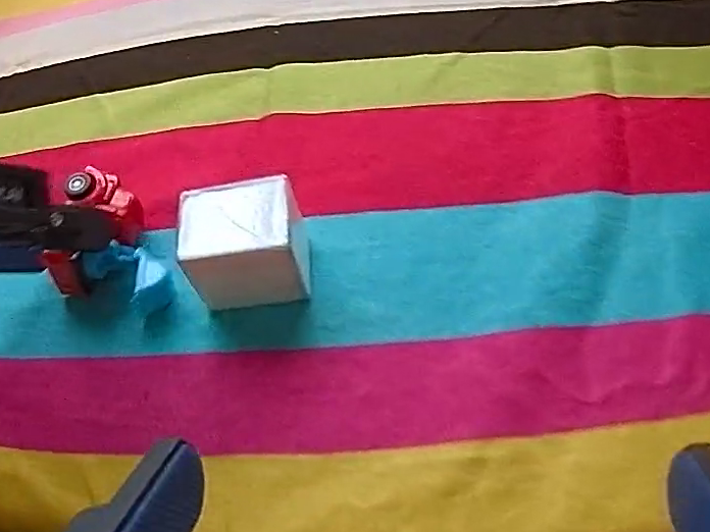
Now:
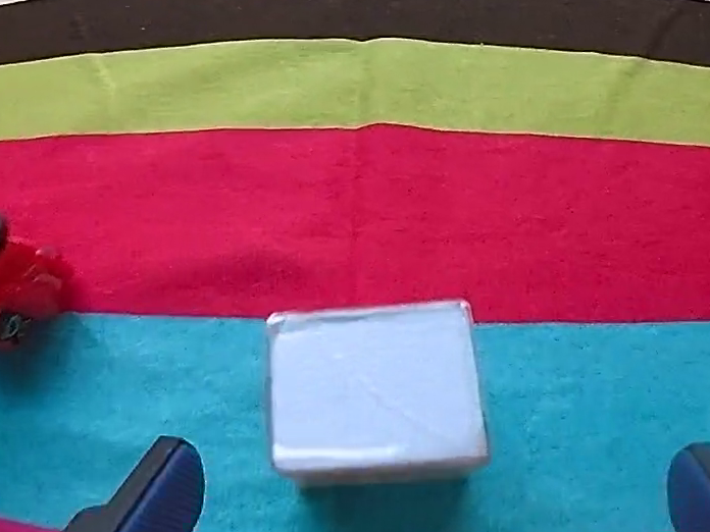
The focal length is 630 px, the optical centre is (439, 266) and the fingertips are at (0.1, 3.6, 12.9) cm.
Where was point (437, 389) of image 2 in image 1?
[265, 217]
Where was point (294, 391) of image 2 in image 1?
[191, 224]
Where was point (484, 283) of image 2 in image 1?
[329, 194]
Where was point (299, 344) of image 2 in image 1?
[196, 202]
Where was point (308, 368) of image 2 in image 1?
[199, 212]
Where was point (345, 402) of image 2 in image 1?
[216, 226]
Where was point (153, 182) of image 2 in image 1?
[135, 162]
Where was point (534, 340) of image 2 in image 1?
[358, 222]
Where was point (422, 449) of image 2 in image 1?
[254, 245]
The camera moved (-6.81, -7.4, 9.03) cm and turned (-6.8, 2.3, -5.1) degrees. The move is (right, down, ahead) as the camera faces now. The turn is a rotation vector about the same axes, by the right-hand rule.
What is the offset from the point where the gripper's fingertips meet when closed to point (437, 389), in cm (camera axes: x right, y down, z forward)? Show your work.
Match in image 1: (265, 217)
Lens distortion: small
Corrected for the turn = (265, 217) rotated by (6.8, -2.3, 5.1) degrees = (243, 123)
Shift in y = 123 - 389 = -266 px
Pixels from centre = 123 - 266 = -143 px
Depth = (focal length · move down - pixels from centre · move ahead) / shift = (630 · (-7.4) - (-143) · 9.03) / (-266) = (-4662 - (-1291.29)) / (-266) = -3370.71 / (-266) = 12.7 cm
Right of the camera = (x - centre x) · depth / focal length = (437 - 439) · 12.7 / 630 = 0.0 cm
Down from the camera = (y - centre y) · depth / focal length = (389 - 266) · 12.7 / 630 = 2.5 cm
Offset = (right, down, depth) - fingertips = (0.0, 2.5, 12.7) - (0.1, 3.6, 12.9) = (-0.1, -1.1, -0.2) cm
Between the fingers? maybe
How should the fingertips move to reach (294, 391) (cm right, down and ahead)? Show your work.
Match in image 1: (191, 224)
Lens distortion: large, but it has little effect on this depth
Corrected for the turn = (191, 224) rotated by (6.8, -2.3, 5.1) degrees = (165, 123)
Shift in y = 123 - 391 = -268 px
Pixels from centre = 123 - 266 = -143 px
Depth = (focal length · move down - pixels from centre · move ahead) / shift = (630 · (-7.4) - (-143) · 9.03) / (-268) = (-4662 - (-1291.29)) / (-268) = -3370.71 / (-268) = 12.6 cm
Right of the camera = (x - centre x) · depth / focal length = (294 - 439) · 12.6 / 630 = -2.9 cm
Down from the camera = (y - centre y) · depth / focal length = (391 - 266) · 12.6 / 630 = 2.5 cm
Offset = (right, down, depth) - fingertips = (-2.9, 2.5, 12.6) - (0.1, 3.6, 12.9) = (-3.0, -1.1, -0.3) cm
Between the fingers? maybe
